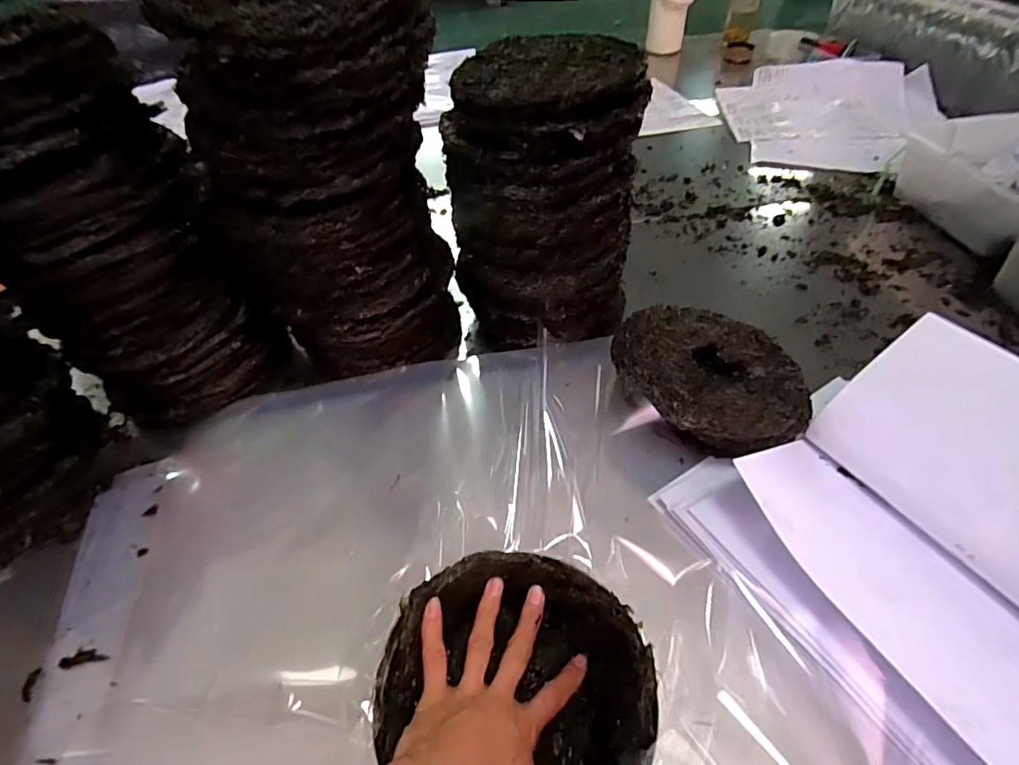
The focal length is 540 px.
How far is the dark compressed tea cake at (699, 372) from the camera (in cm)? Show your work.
Edges: (622, 322), (806, 430)
Physical size ≈ 23.2 cm
Size in the image = √((806 − 622)² + (430 − 322)²) = 213 px
Depth = focal length × physical size ÷ size in the image = 540 × 23.2 ÷ 213 = 58.8 cm
